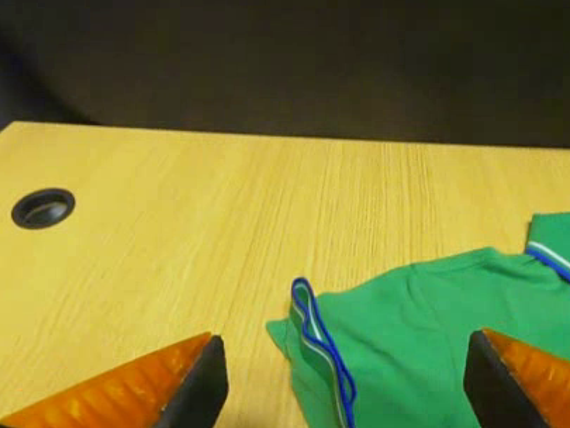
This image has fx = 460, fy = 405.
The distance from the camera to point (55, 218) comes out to 28 centimetres.
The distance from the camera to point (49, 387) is 19 centimetres.
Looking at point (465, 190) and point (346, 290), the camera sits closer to point (346, 290).
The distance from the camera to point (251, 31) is 29 centimetres.
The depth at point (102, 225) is 28 centimetres.
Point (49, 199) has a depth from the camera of 30 centimetres.
